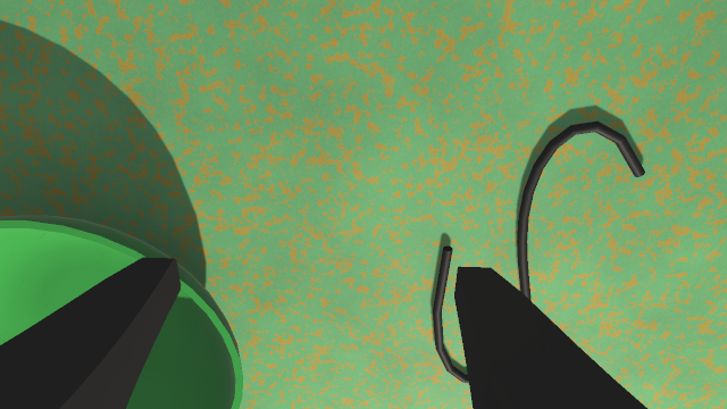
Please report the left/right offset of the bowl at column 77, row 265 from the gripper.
Just about 110 millimeters left.

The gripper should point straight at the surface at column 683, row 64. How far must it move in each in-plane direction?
112 millimeters right and 16 millimeters up should do it.

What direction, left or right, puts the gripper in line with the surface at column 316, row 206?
Hmm, left.

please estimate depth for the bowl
Roughly 215 millimeters.

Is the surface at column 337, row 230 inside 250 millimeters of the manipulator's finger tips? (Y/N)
Y.

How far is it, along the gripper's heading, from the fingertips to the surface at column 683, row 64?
97 millimeters more.

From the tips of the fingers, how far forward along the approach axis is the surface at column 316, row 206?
97 millimeters in the pointing direction.

